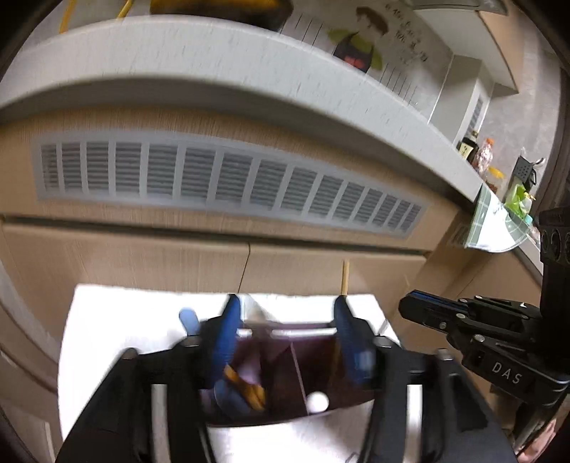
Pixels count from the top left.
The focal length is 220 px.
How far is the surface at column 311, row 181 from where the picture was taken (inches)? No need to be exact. 9 in
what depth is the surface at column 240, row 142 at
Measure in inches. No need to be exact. 8 in
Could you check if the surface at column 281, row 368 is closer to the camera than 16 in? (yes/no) Yes
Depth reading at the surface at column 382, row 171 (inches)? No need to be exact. 10 in
